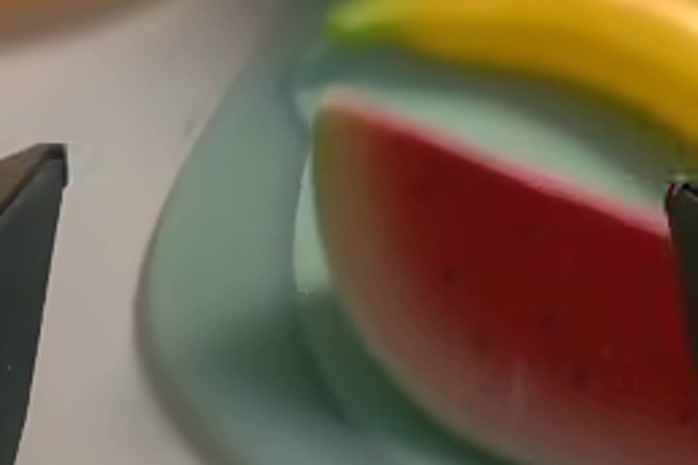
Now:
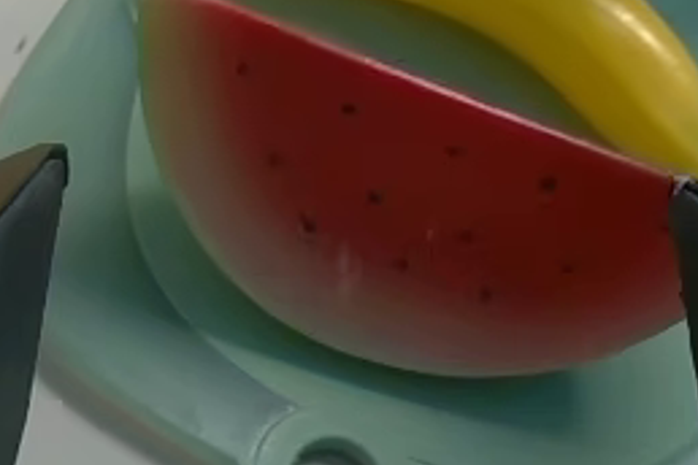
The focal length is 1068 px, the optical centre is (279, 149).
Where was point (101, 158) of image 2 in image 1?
[266, 247]
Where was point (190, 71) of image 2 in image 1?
[368, 189]
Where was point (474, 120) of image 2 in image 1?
[659, 243]
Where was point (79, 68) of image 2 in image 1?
[246, 155]
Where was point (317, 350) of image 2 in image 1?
[488, 456]
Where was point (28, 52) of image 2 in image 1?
[196, 138]
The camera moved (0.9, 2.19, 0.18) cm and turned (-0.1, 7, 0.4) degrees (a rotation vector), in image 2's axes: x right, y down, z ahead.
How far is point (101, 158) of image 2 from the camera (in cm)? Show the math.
Same point in image 1: (266, 247)
Lens distortion: small
With the camera's turn undone = (266, 247) rotated by (0.1, -7, -0.4) degrees = (135, 247)
Disparity in y = 247 - 158 = 89 px
Pixels from centre = 247 - 149 = 98 px
Depth = (focal length * move down - pixels from centre * move ahead) / disparity = (1068 * 2.19 - 98 * 0.18) / 89 = (2338.92 - 17.64) / 89 = 2321.28 / 89 = 26.1 cm
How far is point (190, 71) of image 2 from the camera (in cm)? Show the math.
Same point in image 1: (368, 189)
Lens distortion: small
With the camera's turn undone = (368, 189) rotated by (0.1, -7, -0.4) degrees = (238, 187)
Disparity in y = 187 - 71 = 116 px
Pixels from centre = 187 - 149 = 38 px
Depth = (focal length * move down - pixels from centre * move ahead) / disparity = (1068 * 2.19 - 38 * 0.18) / 116 = (2338.92 - 6.84) / 116 = 2332.08 / 116 = 20.1 cm
